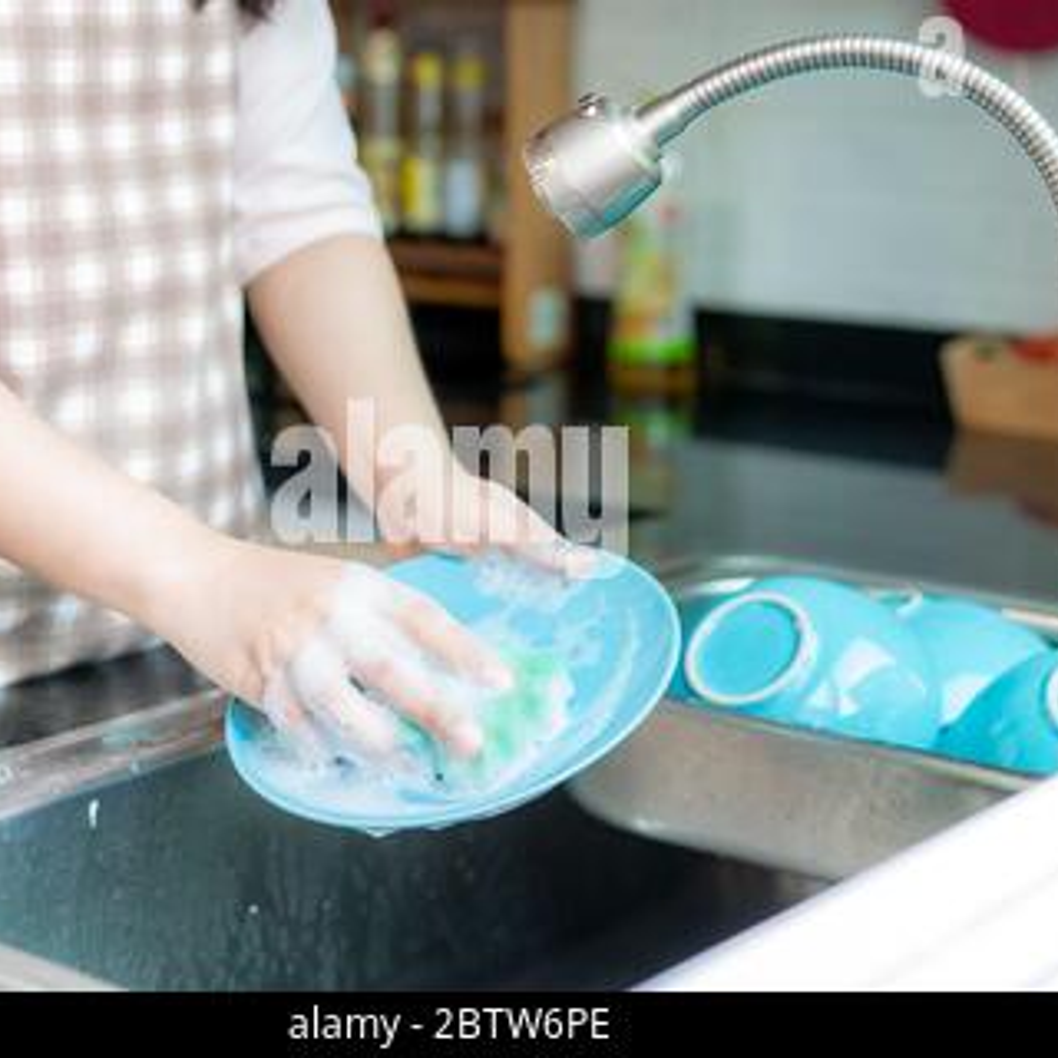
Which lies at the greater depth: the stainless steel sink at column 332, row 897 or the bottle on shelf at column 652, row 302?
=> bottle on shelf
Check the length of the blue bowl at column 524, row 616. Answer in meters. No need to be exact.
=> 0.2
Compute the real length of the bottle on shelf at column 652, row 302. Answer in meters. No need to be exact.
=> 0.2
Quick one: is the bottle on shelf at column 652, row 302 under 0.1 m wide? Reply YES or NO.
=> YES
